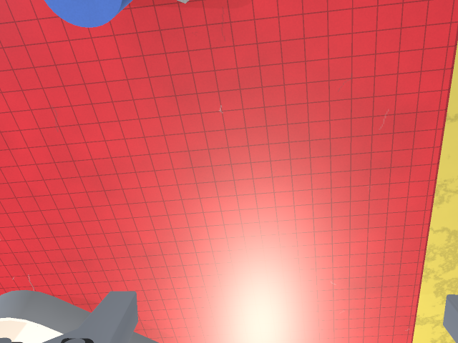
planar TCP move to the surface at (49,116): 12.3 cm to the left / 3.6 cm up
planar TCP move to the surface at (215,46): 2.9 cm to the left / 7.3 cm up
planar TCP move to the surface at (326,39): 2.5 cm to the right / 7.6 cm up
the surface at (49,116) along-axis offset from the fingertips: 13.5 cm
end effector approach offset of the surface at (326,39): 11.6 cm
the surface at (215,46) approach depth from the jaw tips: 11.9 cm
